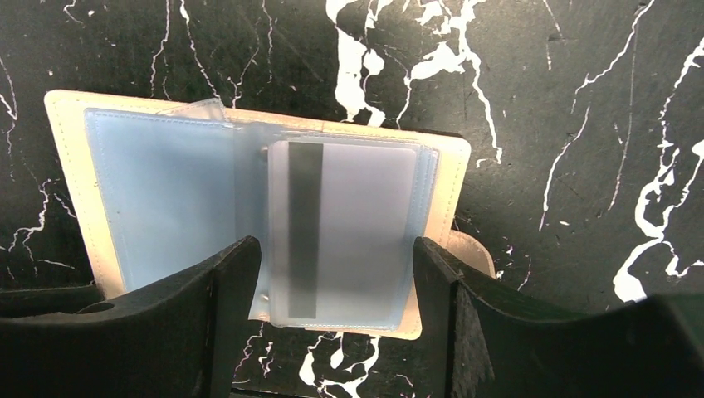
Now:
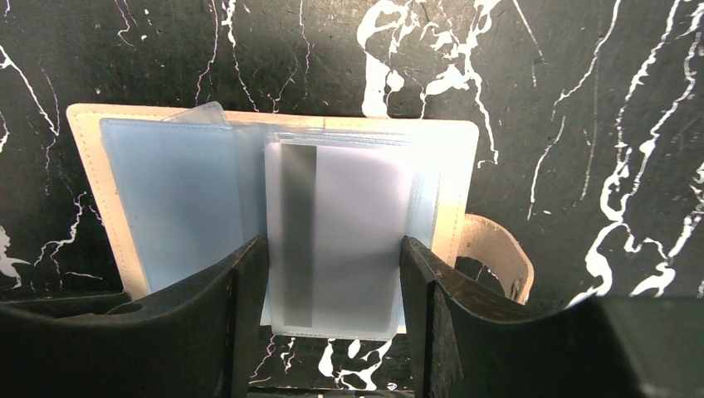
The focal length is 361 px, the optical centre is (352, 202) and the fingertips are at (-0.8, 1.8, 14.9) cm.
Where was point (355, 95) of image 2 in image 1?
[327, 80]
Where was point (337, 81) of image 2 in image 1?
[305, 63]
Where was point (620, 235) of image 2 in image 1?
[660, 254]
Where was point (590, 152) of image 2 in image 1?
[623, 152]
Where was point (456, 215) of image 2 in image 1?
[442, 228]
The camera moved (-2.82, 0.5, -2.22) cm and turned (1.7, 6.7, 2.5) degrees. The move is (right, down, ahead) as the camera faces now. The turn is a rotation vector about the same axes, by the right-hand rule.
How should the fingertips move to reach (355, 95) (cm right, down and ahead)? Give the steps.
In image 1: (327, 80)
Lens distortion: small
Corrected for the turn = (327, 80) rotated by (-1.7, -6.7, -2.5) degrees = (279, 92)
Disparity in x = 279 − 355 = -76 px
Pixels from centre = 279 − 352 = -73 px
Depth = (focal length × move right − pixels from centre × move ahead) / disparity = (361 × (-2.82) − (-73) × (-2.22)) / (-76) = (-1018.02 − 162.06) / (-76) = -1180.08 / (-76) = 15.5 cm
Right of the camera = (x − centre x) × depth / focal length = (355 − 352) × 15.5 / 361 = 0.1 cm
Down from the camera = (y − centre y) × depth / focal length = (95 − 202) × 15.5 / 361 = -4.6 cm
Offset = (right, down, depth) − fingertips = (0.1, -4.6, 15.5) − (-0.8, 1.8, 14.9) = (0.9, -6.4, 0.6) cm
Is that point where the fingertips would close? no
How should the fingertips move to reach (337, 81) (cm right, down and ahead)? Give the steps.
In image 1: (305, 63)
Lens distortion: small
Corrected for the turn = (305, 63) rotated by (-1.7, -6.7, -2.5) degrees = (256, 75)
Disparity in x = 256 − 337 = -81 px
Pixels from centre = 256 − 352 = -96 px
Depth = (focal length × move right − pixels from centre × move ahead) / disparity = (361 × (-2.82) − (-96) × (-2.22)) / (-81) = (-1018.02 − 213.12) / (-81) = -1231.14 / (-81) = 15.2 cm
Right of the camera = (x − centre x) × depth / focal length = (337 − 352) × 15.2 / 361 = -0.6 cm
Down from the camera = (y − centre y) × depth / focal length = (81 − 202) × 15.2 / 361 = -5.1 cm
Offset = (right, down, depth) − fingertips = (-0.6, -5.1, 15.2) − (-0.8, 1.8, 14.9) = (0.2, -6.9, 0.3) cm
Is that point where the fingertips would close? no
